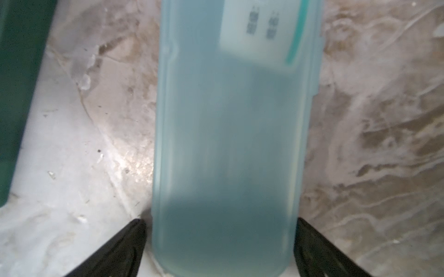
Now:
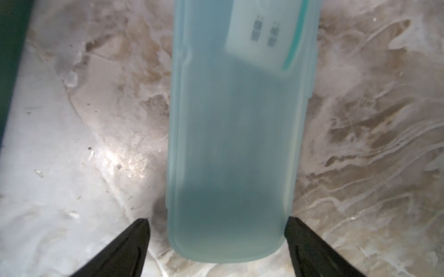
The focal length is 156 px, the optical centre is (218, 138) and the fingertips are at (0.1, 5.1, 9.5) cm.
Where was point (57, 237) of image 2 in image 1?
[65, 242]
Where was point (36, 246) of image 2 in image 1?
[46, 249]
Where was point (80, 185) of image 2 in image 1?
[89, 189]
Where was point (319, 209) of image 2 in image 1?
[350, 228]
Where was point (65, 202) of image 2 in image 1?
[74, 205]
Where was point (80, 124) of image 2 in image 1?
[91, 126]
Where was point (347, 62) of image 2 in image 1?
[381, 54]
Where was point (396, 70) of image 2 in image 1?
[443, 61]
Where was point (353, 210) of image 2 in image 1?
[396, 232]
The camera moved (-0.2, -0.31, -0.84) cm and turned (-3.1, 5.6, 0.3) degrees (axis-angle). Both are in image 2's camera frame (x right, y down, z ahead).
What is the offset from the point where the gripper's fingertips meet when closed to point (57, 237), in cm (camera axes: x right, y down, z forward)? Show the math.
Same point in image 1: (65, 242)
Lens distortion: small
With the camera's turn undone = (65, 242) rotated by (3.1, -5.6, -0.3) degrees = (39, 241)
Disparity in x = 39 − 57 = -18 px
Pixels from centre = 39 − 218 = -179 px
Depth = (focal length × move right − pixels from centre × move ahead) ÷ disparity = (156 × (-0.2) − (-179) × (-0.84)) ÷ (-18) = (-31.2 − 150.36) ÷ (-18) = -181.56 ÷ (-18) = 10.1 cm
Right of the camera ≈ -10.5 cm
Down from the camera ≈ 6.1 cm
Offset = (right, down, depth) − fingertips = (-10.5, 6.1, 10.1) − (0.1, 5.1, 9.5) = (-10.6, 1.0, 0.6) cm
Between the fingers? no
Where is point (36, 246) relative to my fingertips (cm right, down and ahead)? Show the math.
Same point in image 1: (46, 249)
Lens distortion: small
With the camera's turn undone = (46, 249) rotated by (3.1, -5.6, -0.3) degrees = (17, 250)
Disparity in x = 17 − 36 = -19 px
Pixels from centre = 17 − 218 = -201 px
Depth = (focal length × move right − pixels from centre × move ahead) ÷ disparity = (156 × (-0.2) − (-201) × (-0.84)) ÷ (-19) = (-31.2 − 168.84) ÷ (-19) = -200.04 ÷ (-19) = 10.5 cm
Right of the camera ≈ -12.3 cm
Down from the camera ≈ 6.8 cm
Offset = (right, down, depth) − fingertips = (-12.3, 6.8, 10.5) − (0.1, 5.1, 9.5) = (-12.4, 1.7, 1.0) cm
Between the fingers? no
